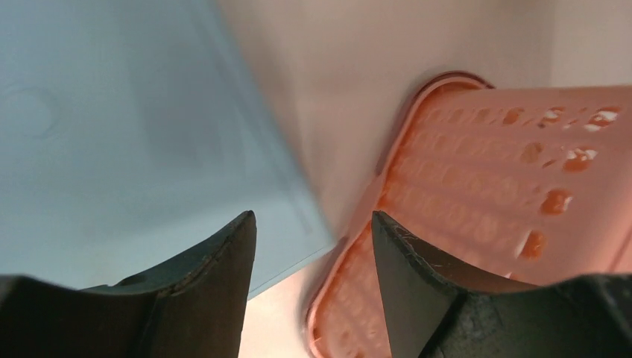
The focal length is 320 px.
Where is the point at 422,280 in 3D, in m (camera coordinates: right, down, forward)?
(0.025, 0.024, 0.078)

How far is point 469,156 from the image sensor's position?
19.7 centimetres

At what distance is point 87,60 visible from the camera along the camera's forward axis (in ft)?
0.694

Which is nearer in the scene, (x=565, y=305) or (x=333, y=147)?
(x=565, y=305)

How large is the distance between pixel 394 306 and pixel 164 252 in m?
0.198

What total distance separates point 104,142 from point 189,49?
8.8 centimetres

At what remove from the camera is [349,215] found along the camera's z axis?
279 mm

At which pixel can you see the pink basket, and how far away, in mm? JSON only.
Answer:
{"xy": [507, 164], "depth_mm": 170}

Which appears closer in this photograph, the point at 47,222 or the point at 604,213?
the point at 604,213

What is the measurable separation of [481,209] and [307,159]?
0.136 m

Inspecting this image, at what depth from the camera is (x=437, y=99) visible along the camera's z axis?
265 mm

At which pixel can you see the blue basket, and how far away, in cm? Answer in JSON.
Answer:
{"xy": [112, 112], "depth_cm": 22.0}

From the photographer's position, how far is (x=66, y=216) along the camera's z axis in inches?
8.74

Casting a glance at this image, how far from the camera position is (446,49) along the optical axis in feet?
0.915

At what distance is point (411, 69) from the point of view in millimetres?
273

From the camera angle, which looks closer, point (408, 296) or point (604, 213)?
point (408, 296)

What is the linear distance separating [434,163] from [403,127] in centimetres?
5.4

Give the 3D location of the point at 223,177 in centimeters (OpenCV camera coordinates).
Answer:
(-7.2, -0.3, 24.6)

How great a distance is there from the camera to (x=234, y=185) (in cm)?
24.9
